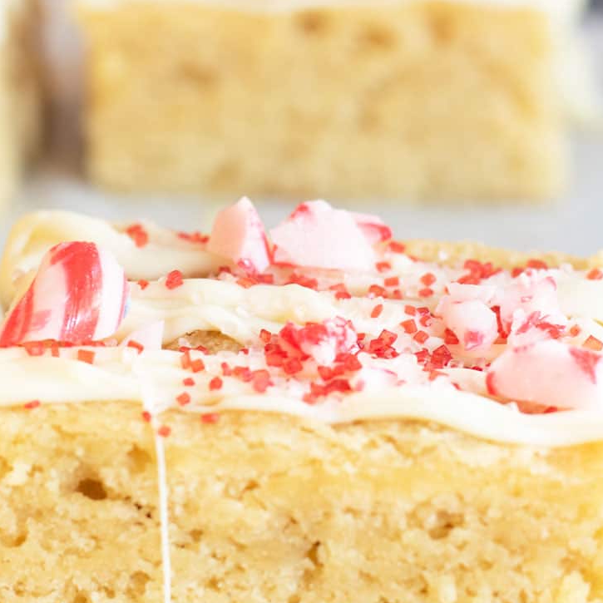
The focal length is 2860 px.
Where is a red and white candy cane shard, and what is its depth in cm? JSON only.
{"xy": [560, 378], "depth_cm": 20.6}
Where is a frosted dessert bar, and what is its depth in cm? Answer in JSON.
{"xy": [307, 459], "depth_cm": 20.6}
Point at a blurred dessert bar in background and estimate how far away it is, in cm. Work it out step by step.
Location: (331, 40)
Edges: (85, 36), (577, 48)
Size in the image = √((577 − 85)² + (48 − 36)²) = 492 px
Actual size ≈ 5.7 cm
Distance from the camera = focal length × actual size / size in the image = 2860 × 5.7 / 492 = 33.1 cm
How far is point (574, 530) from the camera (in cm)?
20.5
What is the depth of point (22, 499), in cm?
20.9
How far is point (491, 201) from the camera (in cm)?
33.0
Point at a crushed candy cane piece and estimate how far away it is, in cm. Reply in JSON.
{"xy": [321, 239], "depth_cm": 22.7}
